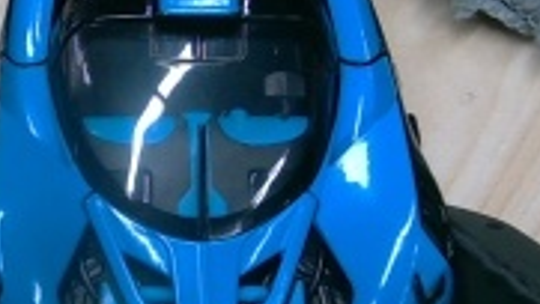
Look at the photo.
Q1. please estimate depth for the car at (201, 192)
[centimetres]
A1. I'd estimate 8.1 centimeters.

Q2. please estimate depth for the point at (43, 13)
[centimetres]
A2. I'd estimate 9.1 centimeters.

Q3. please estimate depth for the point at (234, 257)
[centimetres]
A3. I'd estimate 7.9 centimeters.

Q4. please estimate depth for the point at (88, 198)
[centimetres]
A4. I'd estimate 7.9 centimeters.

